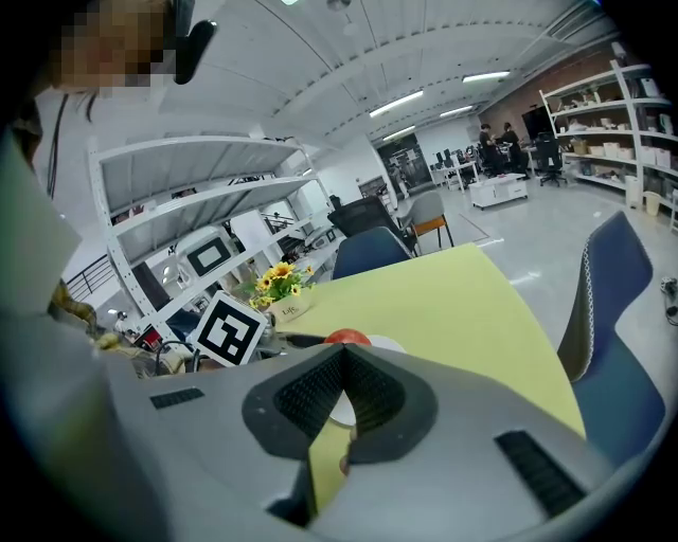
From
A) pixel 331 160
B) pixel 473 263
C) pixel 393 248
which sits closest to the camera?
pixel 473 263

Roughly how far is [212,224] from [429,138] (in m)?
6.230

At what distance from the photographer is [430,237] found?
231.8 cm

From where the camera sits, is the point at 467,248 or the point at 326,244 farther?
the point at 326,244

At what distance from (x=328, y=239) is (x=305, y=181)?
735 mm

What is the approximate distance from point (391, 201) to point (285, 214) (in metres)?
3.593

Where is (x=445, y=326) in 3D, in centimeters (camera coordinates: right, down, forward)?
(17.6, 10.8, 24.0)

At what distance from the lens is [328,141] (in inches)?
149.19

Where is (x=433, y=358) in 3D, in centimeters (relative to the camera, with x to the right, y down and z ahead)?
(13.5, 14.1, 20.1)

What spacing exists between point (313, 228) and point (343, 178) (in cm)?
352.0

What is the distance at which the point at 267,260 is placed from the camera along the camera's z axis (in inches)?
156.64

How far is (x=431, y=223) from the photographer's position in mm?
1432

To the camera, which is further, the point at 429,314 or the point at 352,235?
the point at 352,235

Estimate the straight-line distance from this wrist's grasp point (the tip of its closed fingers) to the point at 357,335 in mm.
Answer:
120

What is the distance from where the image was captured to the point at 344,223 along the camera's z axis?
4.109 feet

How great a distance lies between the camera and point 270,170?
1.876 meters

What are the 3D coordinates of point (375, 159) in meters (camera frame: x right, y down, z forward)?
(0.980, -3.313, 4.401)

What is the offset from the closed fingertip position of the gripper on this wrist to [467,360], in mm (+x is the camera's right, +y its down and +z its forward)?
(182, 83, 65)

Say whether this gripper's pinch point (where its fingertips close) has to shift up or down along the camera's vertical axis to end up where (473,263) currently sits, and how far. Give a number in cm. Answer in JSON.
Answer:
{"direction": "up", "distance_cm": 5.7}

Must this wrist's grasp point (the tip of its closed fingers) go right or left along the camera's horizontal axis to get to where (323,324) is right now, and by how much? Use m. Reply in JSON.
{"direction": "left", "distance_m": 0.047}

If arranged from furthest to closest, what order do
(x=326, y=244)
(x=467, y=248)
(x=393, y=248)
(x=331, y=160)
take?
1. (x=331, y=160)
2. (x=326, y=244)
3. (x=393, y=248)
4. (x=467, y=248)

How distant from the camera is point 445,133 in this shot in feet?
12.437

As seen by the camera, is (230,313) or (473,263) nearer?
(230,313)

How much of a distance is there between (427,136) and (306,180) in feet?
16.885

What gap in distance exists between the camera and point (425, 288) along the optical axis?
1.139ft

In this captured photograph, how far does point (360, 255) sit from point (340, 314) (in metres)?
0.459

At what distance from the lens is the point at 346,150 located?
4.447 m
